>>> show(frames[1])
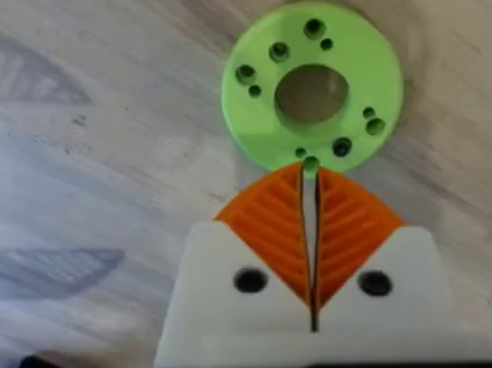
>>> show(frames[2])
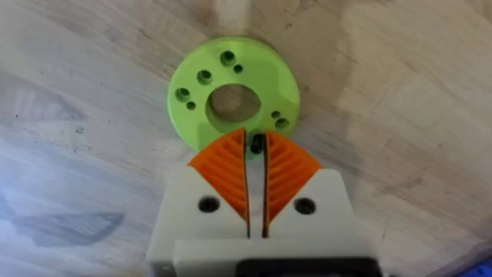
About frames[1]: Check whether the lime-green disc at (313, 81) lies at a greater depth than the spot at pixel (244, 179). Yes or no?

No.

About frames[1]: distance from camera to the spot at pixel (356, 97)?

Close to 20.8 cm.

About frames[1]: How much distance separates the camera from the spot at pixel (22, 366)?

Close to 34.9 cm.

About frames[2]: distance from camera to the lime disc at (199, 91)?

Estimated at 18.2 cm.

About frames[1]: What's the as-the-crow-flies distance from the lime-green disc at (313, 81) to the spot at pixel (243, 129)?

roughly 4.5 cm

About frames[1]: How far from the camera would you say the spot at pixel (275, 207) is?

Close to 16.9 cm.

